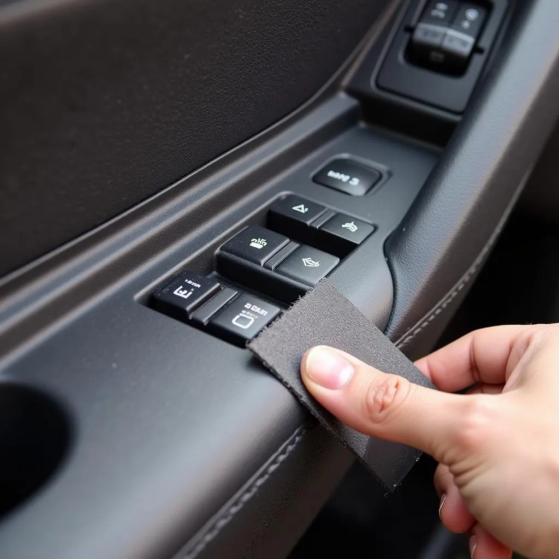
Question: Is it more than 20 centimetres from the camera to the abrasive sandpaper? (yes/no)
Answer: yes

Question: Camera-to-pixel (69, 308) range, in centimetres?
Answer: The camera is 35 centimetres from pixel (69, 308).

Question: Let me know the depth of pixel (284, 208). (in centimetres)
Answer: About 41 centimetres.

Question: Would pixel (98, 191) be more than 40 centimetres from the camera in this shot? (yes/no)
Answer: no

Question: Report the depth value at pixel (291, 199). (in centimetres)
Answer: The depth is 42 centimetres.

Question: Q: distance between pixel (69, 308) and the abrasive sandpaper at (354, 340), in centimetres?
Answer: Roughly 10 centimetres.

